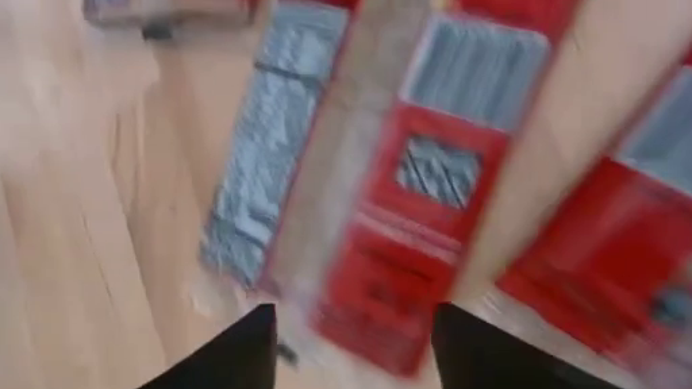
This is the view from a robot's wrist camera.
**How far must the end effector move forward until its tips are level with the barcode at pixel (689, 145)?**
0.6 inches

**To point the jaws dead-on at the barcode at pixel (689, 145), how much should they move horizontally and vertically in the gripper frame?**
Right: 3.3 inches and up: 1.6 inches

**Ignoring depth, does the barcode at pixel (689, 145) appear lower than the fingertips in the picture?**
No

